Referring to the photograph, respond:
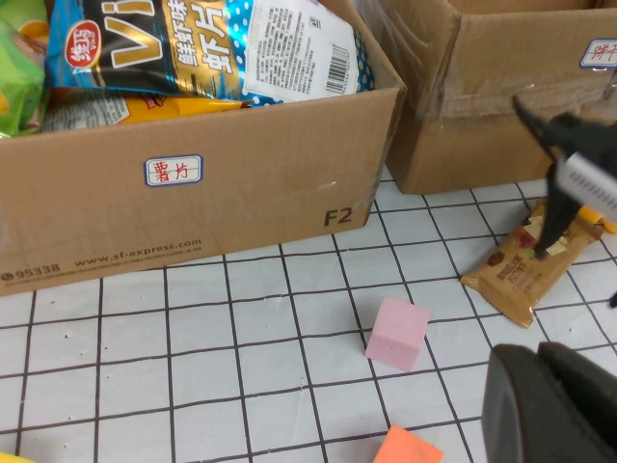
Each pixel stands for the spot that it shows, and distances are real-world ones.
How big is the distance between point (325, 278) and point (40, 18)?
0.28m

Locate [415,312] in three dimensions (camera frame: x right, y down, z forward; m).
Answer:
(0.078, 0.052, 0.413)

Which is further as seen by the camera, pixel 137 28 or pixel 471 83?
pixel 471 83

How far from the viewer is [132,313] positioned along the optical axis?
17.07 inches

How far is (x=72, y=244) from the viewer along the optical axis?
409 millimetres

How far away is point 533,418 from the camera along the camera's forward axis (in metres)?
0.08

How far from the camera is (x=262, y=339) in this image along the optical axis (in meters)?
0.43

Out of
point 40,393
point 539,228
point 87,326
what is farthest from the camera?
point 539,228

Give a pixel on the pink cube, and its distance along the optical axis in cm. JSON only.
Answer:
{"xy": [397, 333], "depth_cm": 40.1}

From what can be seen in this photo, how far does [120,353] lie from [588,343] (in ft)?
1.14

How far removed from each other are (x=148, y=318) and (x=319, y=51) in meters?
0.23

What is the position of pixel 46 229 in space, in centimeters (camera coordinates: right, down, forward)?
(-17.1, -0.7, 38.9)

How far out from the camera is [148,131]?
0.35 metres

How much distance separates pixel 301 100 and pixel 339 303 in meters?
0.16

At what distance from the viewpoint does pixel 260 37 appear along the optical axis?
1.260 ft

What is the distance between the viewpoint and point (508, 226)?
52.5 centimetres

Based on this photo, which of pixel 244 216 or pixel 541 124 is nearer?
pixel 541 124

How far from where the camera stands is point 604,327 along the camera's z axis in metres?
0.46
